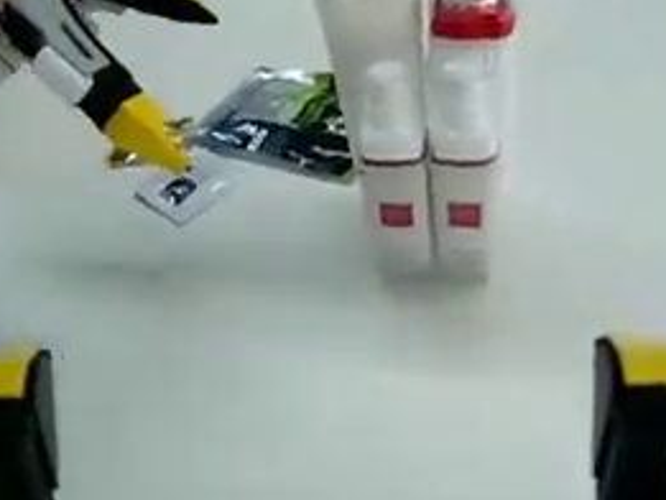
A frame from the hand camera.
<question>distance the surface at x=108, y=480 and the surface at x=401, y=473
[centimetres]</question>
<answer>13.1 centimetres</answer>
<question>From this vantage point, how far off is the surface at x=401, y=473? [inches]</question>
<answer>8.2 inches</answer>
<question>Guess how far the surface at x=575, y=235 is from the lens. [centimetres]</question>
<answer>27.4 centimetres</answer>
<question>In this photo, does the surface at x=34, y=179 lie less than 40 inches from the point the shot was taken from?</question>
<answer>Yes</answer>
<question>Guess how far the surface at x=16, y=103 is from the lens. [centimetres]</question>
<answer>53.2 centimetres</answer>
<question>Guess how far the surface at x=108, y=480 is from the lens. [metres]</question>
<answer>0.222 metres</answer>
